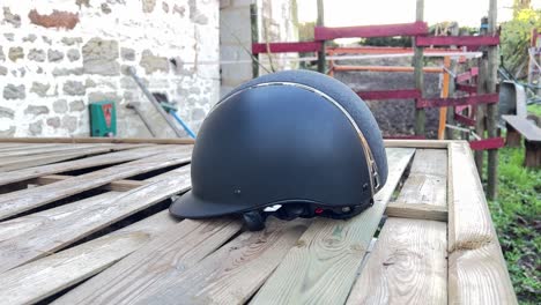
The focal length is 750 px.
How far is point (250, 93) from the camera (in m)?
1.026
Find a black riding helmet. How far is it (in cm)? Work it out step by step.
Pixel: (284, 151)
Edge pixels: (192, 172), (379, 133)
Size in pixels = sqrt((379 - 192)^2 + (172 - 133)^2) = 191 px
Actual size ≈ 25.8 cm
Depth = focal length * actual size / size in pixels = 750 * 25.8 / 191 = 101.3 cm
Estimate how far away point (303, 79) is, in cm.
103.6
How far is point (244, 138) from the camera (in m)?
1.009
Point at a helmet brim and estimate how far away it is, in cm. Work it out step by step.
Pixel: (201, 208)
Edge pixels: (170, 206), (247, 209)
Size in pixels = sqrt((247 - 170)^2 + (209 - 206)^2) = 77 px
Actual size ≈ 10.7 cm
Depth = focal length * actual size / size in pixels = 750 * 10.7 / 77 = 104.2 cm
